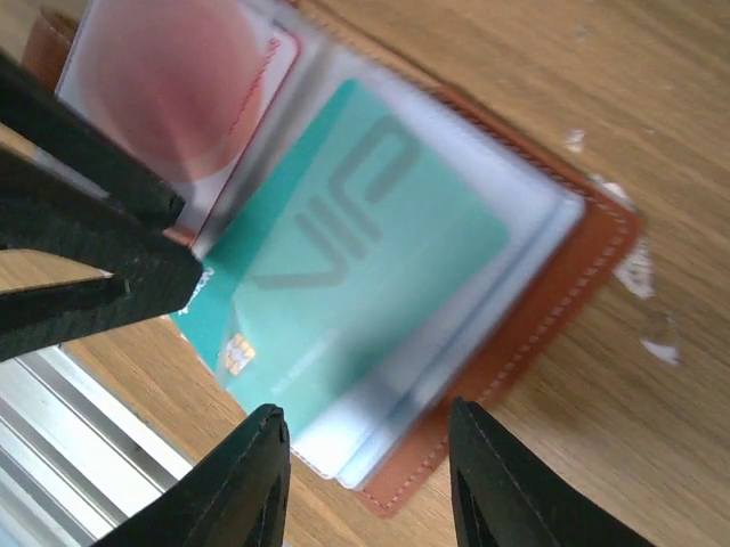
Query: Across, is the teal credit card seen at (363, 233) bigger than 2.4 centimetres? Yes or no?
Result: yes
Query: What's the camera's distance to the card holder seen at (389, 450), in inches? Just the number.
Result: 4.7
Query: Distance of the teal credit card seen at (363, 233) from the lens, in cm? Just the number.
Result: 11.0
